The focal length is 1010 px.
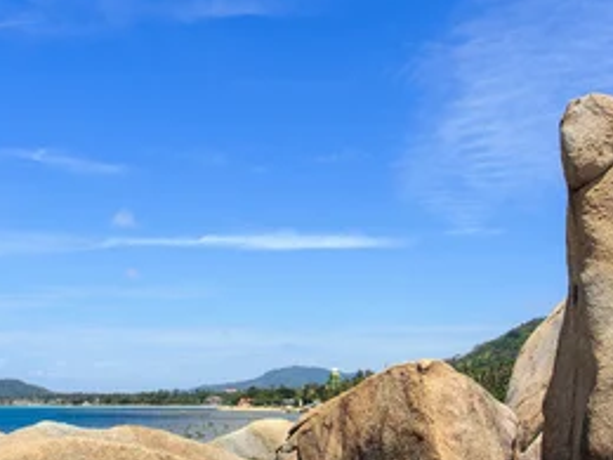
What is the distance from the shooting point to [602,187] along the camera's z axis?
11.6 meters

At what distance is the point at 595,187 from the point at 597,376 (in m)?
2.27

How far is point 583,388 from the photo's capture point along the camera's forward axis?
11.0 m

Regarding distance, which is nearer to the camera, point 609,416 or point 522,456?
point 609,416

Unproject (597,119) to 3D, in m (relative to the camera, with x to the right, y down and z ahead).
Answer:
(3.46, -1.32, 11.90)

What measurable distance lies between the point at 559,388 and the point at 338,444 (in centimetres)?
277

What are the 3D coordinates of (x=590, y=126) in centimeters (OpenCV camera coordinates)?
(337, -123, 1186)

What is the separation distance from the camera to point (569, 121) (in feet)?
39.5

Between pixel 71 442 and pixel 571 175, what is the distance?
6.82m

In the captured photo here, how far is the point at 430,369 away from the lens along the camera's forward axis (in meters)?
11.9

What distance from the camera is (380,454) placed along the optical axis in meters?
11.8

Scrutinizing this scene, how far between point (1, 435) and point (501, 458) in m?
5.71

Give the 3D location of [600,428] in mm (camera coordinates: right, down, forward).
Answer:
(3080, 2077, 10505)

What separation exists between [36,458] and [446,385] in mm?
5438

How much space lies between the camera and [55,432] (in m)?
9.23

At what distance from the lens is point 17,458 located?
305 inches

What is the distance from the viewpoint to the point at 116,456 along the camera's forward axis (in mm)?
7824

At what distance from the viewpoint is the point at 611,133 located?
11.8 m

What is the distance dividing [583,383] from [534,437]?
376 centimetres
